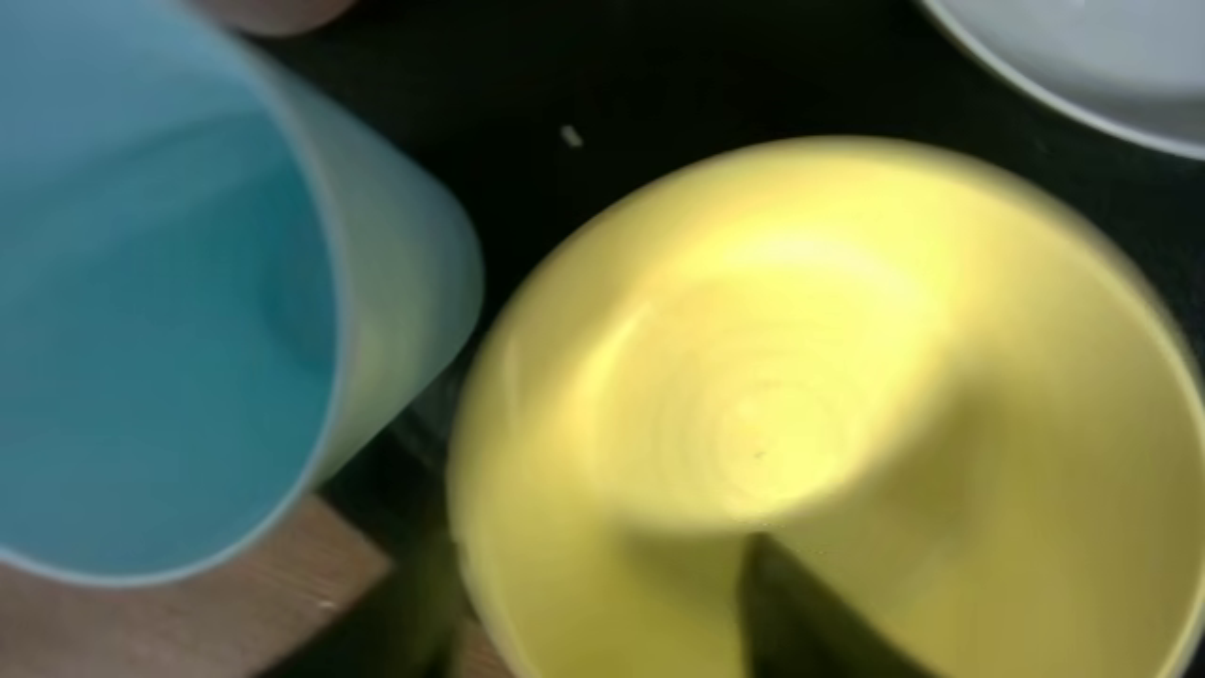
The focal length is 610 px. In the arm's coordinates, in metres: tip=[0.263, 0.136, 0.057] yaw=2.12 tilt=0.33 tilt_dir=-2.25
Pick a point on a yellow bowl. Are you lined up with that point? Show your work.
Yellow bowl: at (838, 355)
Spot straight below the gripper: (621, 464)
Error right in the picture ≈ 0.049 m
Error up in the picture ≈ 0.026 m
Picture right, in the arm's axes = (cos(yaw), sin(yaw)) = (cos(2.12), sin(2.12)) = (-0.522, 0.853)
Picture up, in the arm's axes = (-sin(yaw), cos(yaw)) = (-0.853, -0.522)
Move = error right × picture right + error up × picture up = 0.049 × (-0.522, 0.853) + 0.026 × (-0.853, -0.522) = (-0.048, 0.028) m
New position = tip + move = (0.263, 0.136) + (-0.048, 0.028) = (0.215, 0.164) m
Length of the move = √((-0.048)² + 0.028²) = 0.056 m
Lined up (within 0.02 m)? 0.056 ≥ 0.02, so no
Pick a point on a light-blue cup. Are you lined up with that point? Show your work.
Light-blue cup: at (211, 151)
Spot straight below the gripper: (621, 464)
Error right in the picture ≈ -0.074 m
Error up in the picture ≈ 0.067 m
Picture right, in the arm's axes = (cos(yaw), sin(yaw)) = (cos(2.12), sin(2.12)) = (-0.522, 0.853)
Picture up, in the arm's axes = (-sin(yaw), cos(yaw)) = (-0.853, -0.522)
Move = error right × picture right + error up × picture up = -0.074 × (-0.522, 0.853) + 0.067 × (-0.853, -0.522) = (-0.019, -0.098) m
New position = tip + move = (0.263, 0.136) + (-0.019, -0.098) = (0.244, 0.038) m
Length of the move = √((-0.019)² + (-0.098)²) = 0.100 m
Lined up (within 0.02 m)? 0.100 ≥ 0.02, so no
